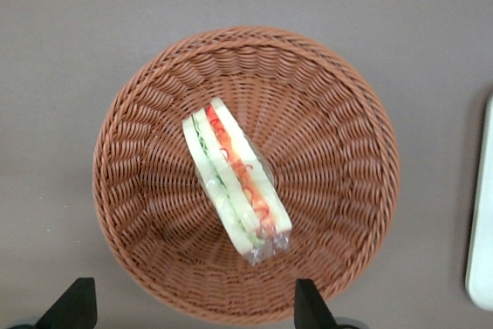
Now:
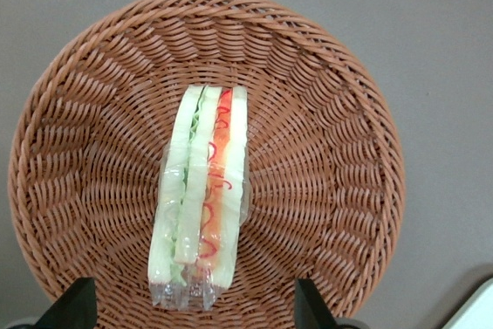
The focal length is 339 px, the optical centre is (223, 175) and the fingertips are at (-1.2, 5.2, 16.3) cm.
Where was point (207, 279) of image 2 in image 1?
[274, 231]
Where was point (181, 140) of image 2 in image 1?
[201, 159]
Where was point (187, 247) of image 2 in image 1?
[249, 220]
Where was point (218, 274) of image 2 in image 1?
[279, 224]
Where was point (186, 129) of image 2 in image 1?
[200, 151]
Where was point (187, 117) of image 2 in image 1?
[195, 143]
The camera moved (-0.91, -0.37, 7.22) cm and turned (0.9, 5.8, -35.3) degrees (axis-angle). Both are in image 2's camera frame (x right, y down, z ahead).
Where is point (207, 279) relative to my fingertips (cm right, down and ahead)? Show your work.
Match in image 1: (274, 231)
Lens distortion: small
Corrected for the turn = (274, 231) rotated by (-0.9, -5.8, 35.3) degrees = (198, 245)
Disparity in y = 245 - 279 = -34 px
Pixels from centre = 245 - 175 = 70 px
Depth = (focal length · move down - pixels from centre · move ahead) / disparity = (339 · (-0.37) - 70 · 7.22) / (-34) = (-125.43 - 505.4) / (-34) = -630.83 / (-34) = 18.6 cm
Right of the camera = (x - centre x) · depth / focal length = (207 - 223) · 18.6 / 339 = -0.9 cm
Down from the camera = (y - centre y) · depth / focal length = (279 - 175) · 18.6 / 339 = 5.7 cm
Offset = (right, down, depth) - fingertips = (-0.9, 5.7, 18.6) - (-1.2, 5.2, 16.3) = (0.3, 0.5, 2.3) cm
Would closing now pinch that exact spot? no
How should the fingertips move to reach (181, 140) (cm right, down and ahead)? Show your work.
Match in image 1: (201, 159)
Lens distortion: small
Corrected for the turn = (201, 159) rotated by (-0.9, -5.8, 35.3) degrees = (180, 144)
Disparity in y = 144 - 140 = 4 px, too small to triangulate
Estimated depth ≈ 21.7 cm
Right of the camera = (x - centre x) · depth / focal length = (181 - 223) · 21.7 / 339 = -2.7 cm
Down from the camera = (y - centre y) · depth / focal length = (140 - 175) · 21.7 / 339 = -2.2 cm
Offset = (right, down, depth) - fingertips = (-2.7, -2.2, 21.7) - (-1.2, 5.2, 16.3) = (-1.5, -7.4, 5.4) cm
Would closing now pinch that exact spot? no
